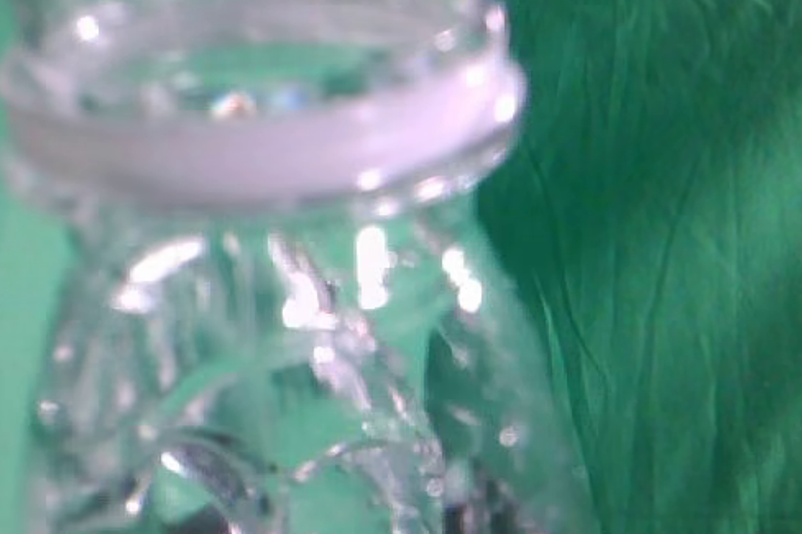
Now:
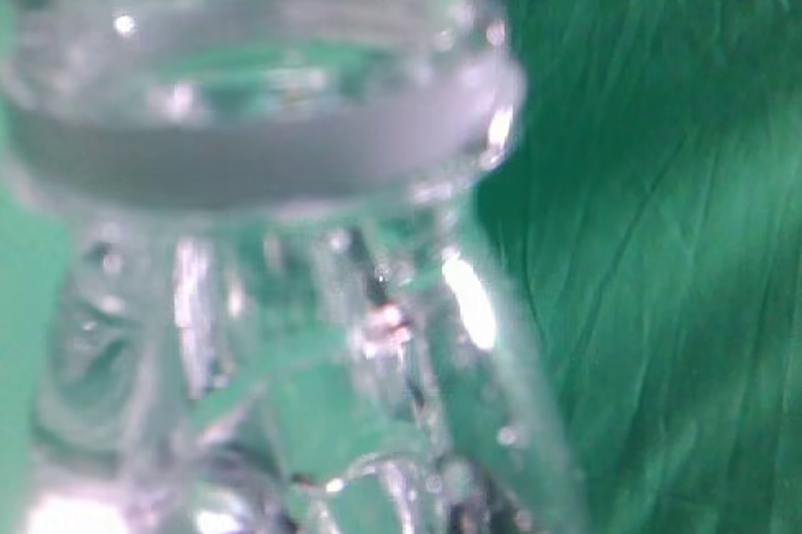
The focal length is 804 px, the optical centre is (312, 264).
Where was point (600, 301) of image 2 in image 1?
[654, 331]
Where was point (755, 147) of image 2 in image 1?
[771, 150]
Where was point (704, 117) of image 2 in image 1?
[714, 132]
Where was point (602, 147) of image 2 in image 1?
[620, 180]
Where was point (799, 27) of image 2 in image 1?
[787, 26]
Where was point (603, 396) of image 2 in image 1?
[679, 427]
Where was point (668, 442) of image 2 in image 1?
[756, 463]
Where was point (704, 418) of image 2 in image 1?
[787, 430]
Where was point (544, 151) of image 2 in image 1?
[565, 196]
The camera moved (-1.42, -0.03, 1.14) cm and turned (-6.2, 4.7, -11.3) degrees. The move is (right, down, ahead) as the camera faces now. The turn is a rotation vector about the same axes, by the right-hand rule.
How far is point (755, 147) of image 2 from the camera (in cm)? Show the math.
Same point in image 1: (771, 150)
Lens distortion: small
Corrected for the turn = (771, 150) rotated by (6.2, -4.7, 11.3) degrees = (715, 151)
Shift in x = 715 − 755 = -40 px
Pixels from centre = 715 − 312 = 403 px
Depth = (focal length × move right − pixels from centre × move ahead) ÷ shift = (804 × (-1.42) − 403 × 1.14) ÷ (-40) = (-1141.68 − 459.42) ÷ (-40) = -1601.1 ÷ (-40) = 40.0 cm
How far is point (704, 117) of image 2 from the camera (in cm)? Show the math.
Same point in image 1: (714, 132)
Lens distortion: small
Corrected for the turn = (714, 132) rotated by (6.2, -4.7, 11.3) degrees = (667, 122)
Shift in x = 667 − 704 = -37 px
Pixels from centre = 667 − 312 = 355 px
Depth = (focal length × move right − pixels from centre × move ahead) ÷ shift = (804 × (-1.42) − 355 × 1.14) ÷ (-37) = (-1141.68 − 404.7) ÷ (-37) = -1546.38 ÷ (-37) = 41.8 cm
